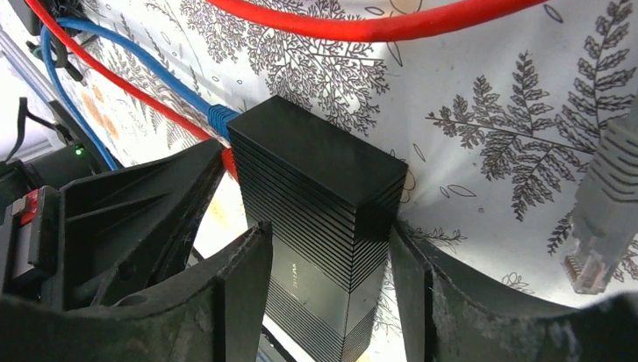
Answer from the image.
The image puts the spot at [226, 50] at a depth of 172 millimetres.
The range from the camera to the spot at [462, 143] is 110 millimetres.
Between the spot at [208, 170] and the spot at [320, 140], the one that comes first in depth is the spot at [320, 140].
